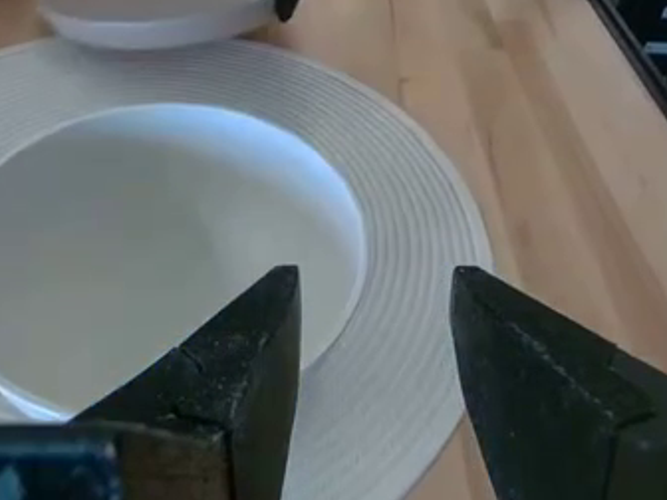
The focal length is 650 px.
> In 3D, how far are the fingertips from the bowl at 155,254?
20.2 cm
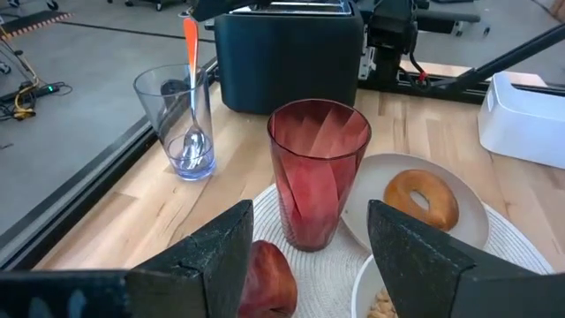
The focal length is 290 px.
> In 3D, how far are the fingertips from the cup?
12.3 cm
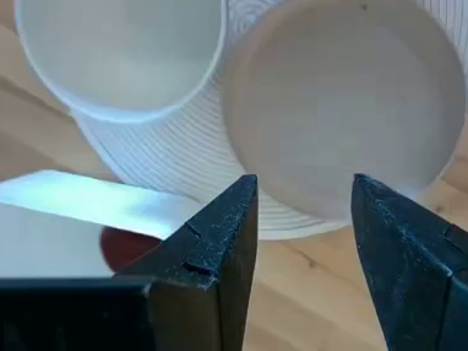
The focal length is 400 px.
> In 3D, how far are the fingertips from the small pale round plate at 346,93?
22.6 cm
